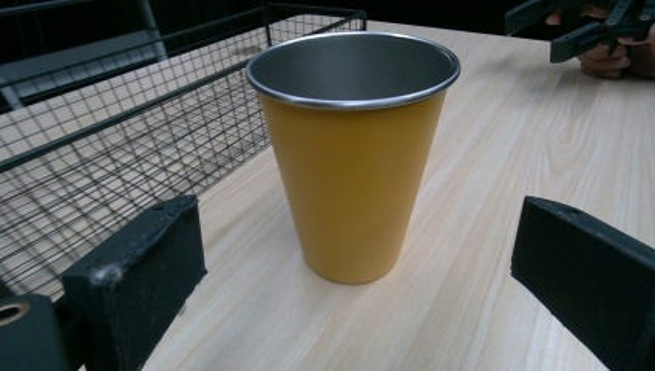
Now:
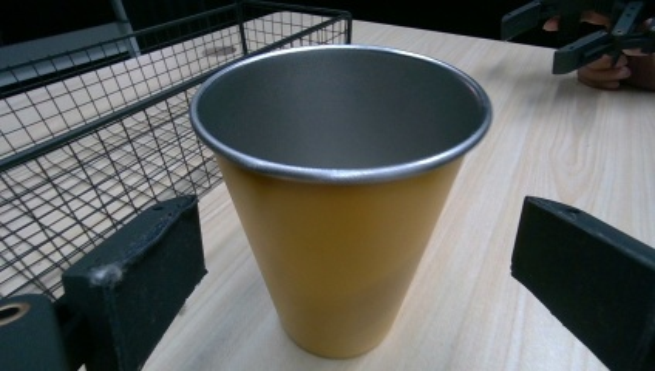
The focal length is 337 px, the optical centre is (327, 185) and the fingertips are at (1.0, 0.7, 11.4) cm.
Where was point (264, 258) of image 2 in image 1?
[292, 187]
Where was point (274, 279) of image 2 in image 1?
[300, 210]
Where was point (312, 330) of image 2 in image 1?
[329, 263]
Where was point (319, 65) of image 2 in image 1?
[336, 47]
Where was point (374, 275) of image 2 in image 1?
[380, 205]
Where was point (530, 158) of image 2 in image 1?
[527, 137]
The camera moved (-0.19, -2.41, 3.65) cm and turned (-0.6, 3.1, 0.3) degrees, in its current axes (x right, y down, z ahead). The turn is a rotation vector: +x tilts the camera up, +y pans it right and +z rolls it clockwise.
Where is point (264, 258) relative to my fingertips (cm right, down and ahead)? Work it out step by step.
Match in image 1: (292, 187)
Lens distortion: small
With the camera's turn undone = (292, 187) rotated by (0.6, -3.1, -0.3) degrees = (273, 184)
Disparity in y = 184 - 258 = -74 px
Pixels from centre = 184 - 185 = -1 px
Depth = (focal length * move down - pixels from centre * move ahead) / disparity = (337 * (-2.41) - (-1) * 3.65) / (-74) = (-812.17 - (-3.65)) / (-74) = -808.52 / (-74) = 10.9 cm
Right of the camera = (x - centre x) * depth / focal length = (264 - 327) * 10.9 / 337 = -2.0 cm
Down from the camera = (y - centre y) * depth / focal length = (258 - 185) * 10.9 / 337 = 2.4 cm
From the fingertips = (right, down, depth) - fingertips = (-2.0, 2.4, 10.9) - (1.0, 0.7, 11.4) = (-3.0, 1.7, -0.5) cm
Between the fingers? maybe
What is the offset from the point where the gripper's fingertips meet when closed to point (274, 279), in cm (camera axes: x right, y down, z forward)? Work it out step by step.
Match in image 1: (300, 210)
Lens distortion: small
With the camera's turn undone = (300, 210) rotated by (0.6, -3.1, -0.3) degrees = (282, 207)
Disparity in y = 207 - 279 = -72 px
Pixels from centre = 207 - 185 = 22 px
Depth = (focal length * move down - pixels from centre * move ahead) / disparity = (337 * (-2.41) - 22 * 3.65) / (-72) = (-812.17 - 80.3) / (-72) = -892.47 / (-72) = 12.4 cm
Right of the camera = (x - centre x) * depth / focal length = (274 - 327) * 12.4 / 337 = -2.0 cm
Down from the camera = (y - centre y) * depth / focal length = (279 - 185) * 12.4 / 337 = 3.5 cm
From the fingertips = (right, down, depth) - fingertips = (-2.0, 3.5, 12.4) - (1.0, 0.7, 11.4) = (-3.0, 2.8, 1.0) cm
Between the fingers? no
